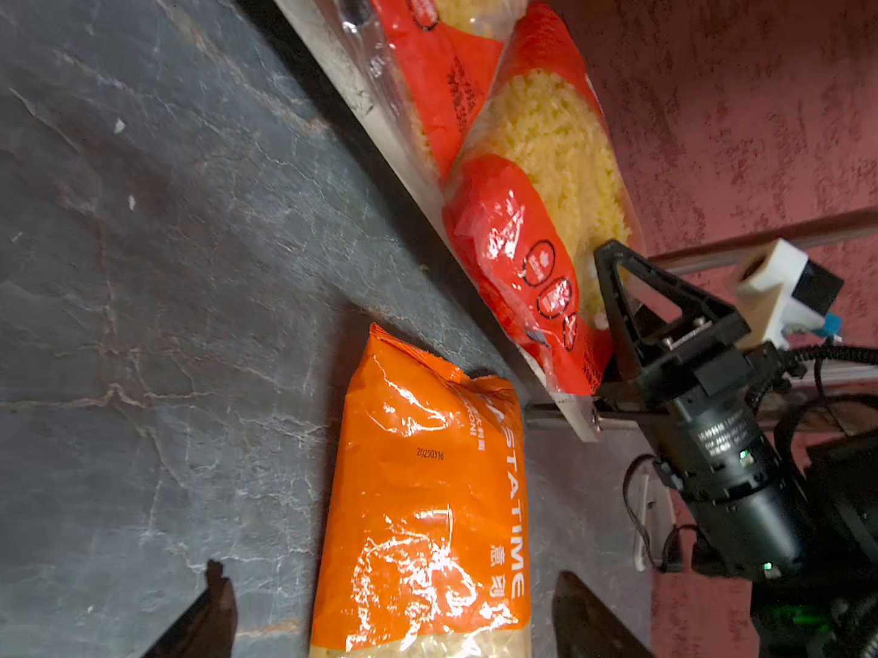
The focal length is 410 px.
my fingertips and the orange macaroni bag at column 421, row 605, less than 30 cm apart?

Yes

